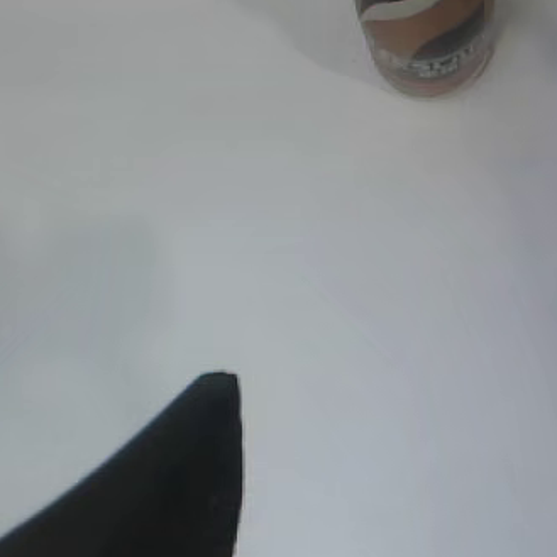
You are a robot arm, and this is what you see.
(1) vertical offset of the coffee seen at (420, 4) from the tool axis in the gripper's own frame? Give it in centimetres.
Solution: 3.5cm up
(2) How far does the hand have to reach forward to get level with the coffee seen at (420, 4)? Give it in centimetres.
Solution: 20.5cm
